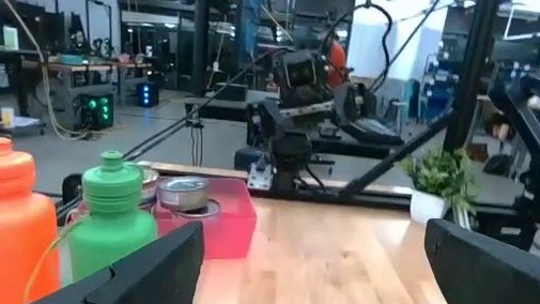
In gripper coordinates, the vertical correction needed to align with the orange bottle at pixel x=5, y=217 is 8.1 cm down.
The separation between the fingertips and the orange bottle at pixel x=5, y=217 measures 30.6 cm.
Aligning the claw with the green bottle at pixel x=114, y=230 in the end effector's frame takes 14.9 cm left and 8.7 cm down.
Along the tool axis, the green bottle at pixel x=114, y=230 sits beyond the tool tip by 15.4 cm.
